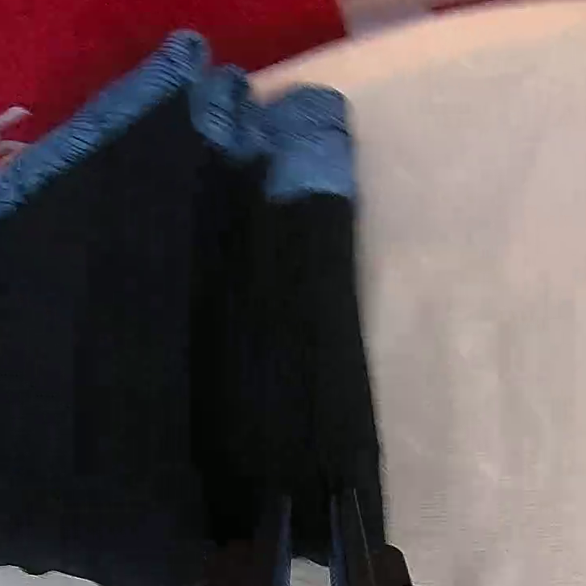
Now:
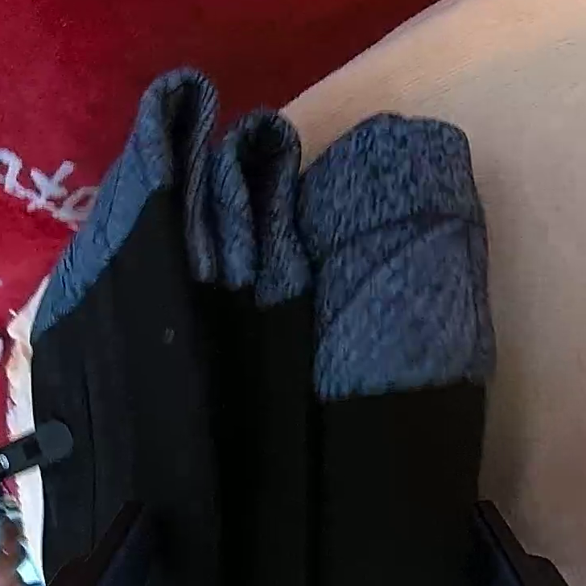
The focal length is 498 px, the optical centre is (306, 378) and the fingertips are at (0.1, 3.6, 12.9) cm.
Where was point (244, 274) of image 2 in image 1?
[229, 142]
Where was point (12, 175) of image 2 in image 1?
out of view
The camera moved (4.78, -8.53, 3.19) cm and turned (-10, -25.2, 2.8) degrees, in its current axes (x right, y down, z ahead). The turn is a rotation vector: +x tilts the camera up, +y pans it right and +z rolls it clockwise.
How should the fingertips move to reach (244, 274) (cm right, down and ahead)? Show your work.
Same point in image 1: (229, 142)
Lens distortion: too large to triangulate
Depth by eye ≈ 10.9 cm
Right of the camera = (x − centre x) × depth ÷ focal length = (244 − 306) × 10.9 ÷ 498 = -1.4 cm
Down from the camera = (y − centre y) × depth ÷ focal length = (274 − 378) × 10.9 ÷ 498 = -2.3 cm
Offset = (right, down, depth) − fingertips = (-1.4, -2.3, 10.9) − (0.1, 3.6, 12.9) = (-1.5, -5.9, -2.0) cm
Between the fingers? no
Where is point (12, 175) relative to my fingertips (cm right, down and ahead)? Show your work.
Same point in image 1: out of view, so can't triangulate
Depth by eye ≈ 24.0 cm
Right of the camera ≈ -17.5 cm
Down from the camera ≈ -12.0 cm
Offset = (right, down, depth) − fingertips = (-17.5, -12.0, 24.0) − (0.1, 3.6, 12.9) = (-17.6, -15.6, 11.1) cm
Between the fingers? no
